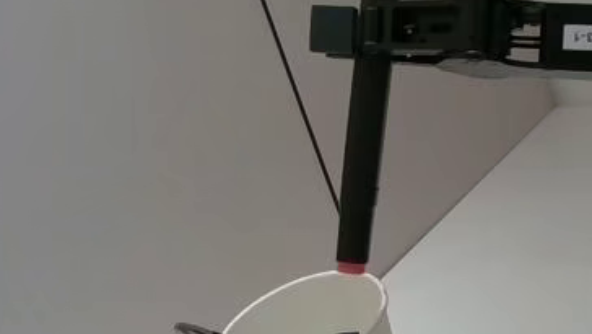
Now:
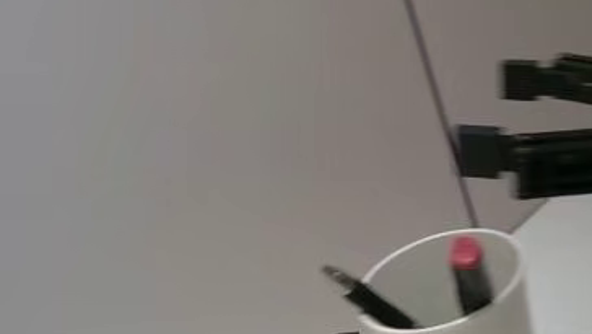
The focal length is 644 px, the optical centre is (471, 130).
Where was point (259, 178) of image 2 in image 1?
[112, 230]
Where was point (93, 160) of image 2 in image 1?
out of view
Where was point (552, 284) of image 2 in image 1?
[433, 315]
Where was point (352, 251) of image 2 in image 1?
[221, 298]
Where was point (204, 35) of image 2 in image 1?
[42, 82]
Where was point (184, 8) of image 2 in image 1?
[18, 55]
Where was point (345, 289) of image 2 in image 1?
out of view
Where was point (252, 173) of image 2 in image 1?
[104, 225]
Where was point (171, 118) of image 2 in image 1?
[5, 173]
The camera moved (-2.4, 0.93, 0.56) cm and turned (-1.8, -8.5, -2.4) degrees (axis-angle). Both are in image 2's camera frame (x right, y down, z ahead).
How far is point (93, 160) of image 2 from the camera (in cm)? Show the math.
In image 1: out of view, so can't triangulate
Estimated depth ≈ 32.6 cm
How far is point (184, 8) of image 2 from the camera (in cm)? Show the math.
In image 1: (18, 55)
Lens distortion: too large to triangulate
Estimated depth ≈ 36.0 cm
